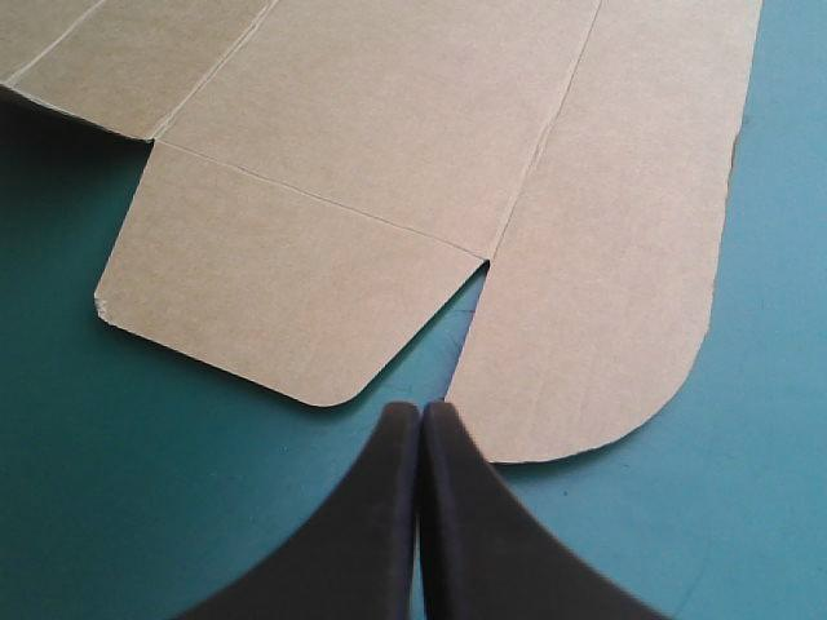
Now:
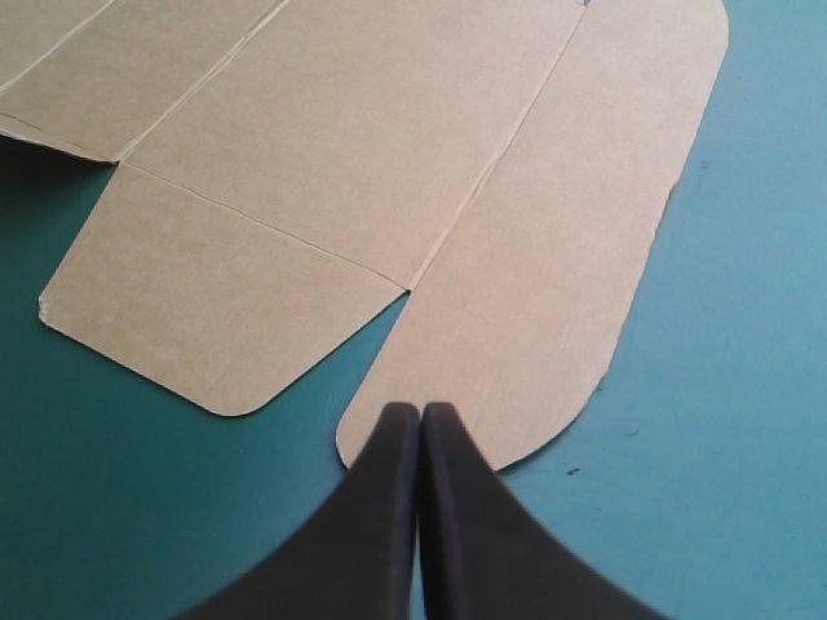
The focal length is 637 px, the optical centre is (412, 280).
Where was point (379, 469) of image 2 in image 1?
on the gripper
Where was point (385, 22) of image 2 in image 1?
out of view
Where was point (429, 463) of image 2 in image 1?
on the gripper
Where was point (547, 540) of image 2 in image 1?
on the gripper
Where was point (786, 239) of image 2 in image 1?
out of view
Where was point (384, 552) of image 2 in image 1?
on the gripper
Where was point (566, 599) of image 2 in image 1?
on the gripper
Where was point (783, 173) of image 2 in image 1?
out of view
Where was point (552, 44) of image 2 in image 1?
out of view
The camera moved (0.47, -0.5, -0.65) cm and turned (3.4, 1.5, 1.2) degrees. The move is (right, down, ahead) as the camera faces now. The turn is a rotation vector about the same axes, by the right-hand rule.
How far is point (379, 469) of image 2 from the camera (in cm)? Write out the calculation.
Same point in image 1: it moves with the camera, so can't triangulate
Estimated depth ~ 9.2 cm
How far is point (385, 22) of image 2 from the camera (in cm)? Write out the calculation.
Same point in image 1: out of view, so can't triangulate
Estimated depth ~ 43.4 cm
